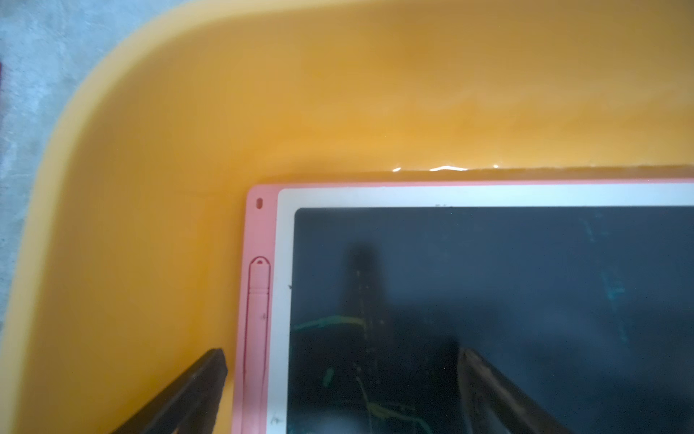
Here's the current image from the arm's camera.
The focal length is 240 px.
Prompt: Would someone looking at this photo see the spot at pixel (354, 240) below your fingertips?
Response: no

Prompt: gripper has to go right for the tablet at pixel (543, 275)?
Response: yes

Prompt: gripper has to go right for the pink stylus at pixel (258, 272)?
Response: no

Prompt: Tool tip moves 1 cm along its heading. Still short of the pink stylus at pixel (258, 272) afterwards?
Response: yes

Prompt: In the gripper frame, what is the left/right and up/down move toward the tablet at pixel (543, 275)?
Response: right: 8.5 cm; up: 2.3 cm

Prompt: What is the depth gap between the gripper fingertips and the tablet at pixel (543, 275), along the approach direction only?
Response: 1.9 cm

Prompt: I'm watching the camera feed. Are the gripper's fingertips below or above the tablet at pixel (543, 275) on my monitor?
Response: below

